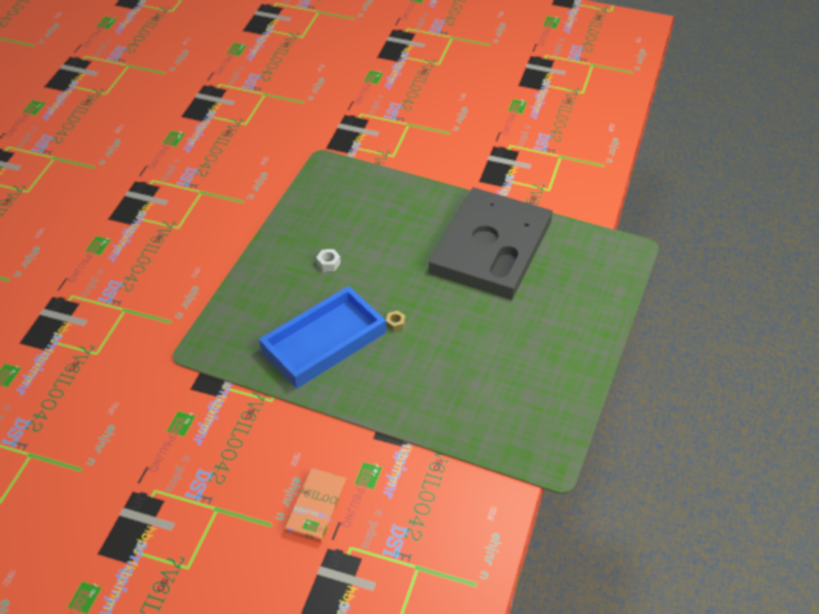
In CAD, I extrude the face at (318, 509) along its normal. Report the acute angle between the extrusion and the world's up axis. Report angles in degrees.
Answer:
about 0°
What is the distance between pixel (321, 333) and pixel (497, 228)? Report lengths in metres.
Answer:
about 0.21 m
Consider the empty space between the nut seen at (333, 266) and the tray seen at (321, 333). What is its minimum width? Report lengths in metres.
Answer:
about 0.04 m
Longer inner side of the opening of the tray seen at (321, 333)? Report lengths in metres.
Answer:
about 0.09 m
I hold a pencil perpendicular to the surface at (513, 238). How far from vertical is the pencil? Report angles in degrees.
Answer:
about 0°
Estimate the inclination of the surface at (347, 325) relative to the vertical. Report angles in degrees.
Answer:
about 90°
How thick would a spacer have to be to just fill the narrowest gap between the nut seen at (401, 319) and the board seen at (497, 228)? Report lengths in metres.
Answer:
about 0.06 m
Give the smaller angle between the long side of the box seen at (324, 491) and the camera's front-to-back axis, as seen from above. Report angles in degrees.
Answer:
about 17°
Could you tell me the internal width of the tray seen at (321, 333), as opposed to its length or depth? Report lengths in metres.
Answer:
about 0.04 m
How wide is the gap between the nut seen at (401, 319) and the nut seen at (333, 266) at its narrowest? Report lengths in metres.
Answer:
about 0.08 m
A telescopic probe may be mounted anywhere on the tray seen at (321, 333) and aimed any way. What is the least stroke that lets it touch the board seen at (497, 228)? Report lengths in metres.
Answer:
about 0.08 m
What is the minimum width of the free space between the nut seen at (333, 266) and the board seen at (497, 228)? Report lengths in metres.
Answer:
about 0.09 m
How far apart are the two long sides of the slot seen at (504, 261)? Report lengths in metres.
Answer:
about 0.02 m
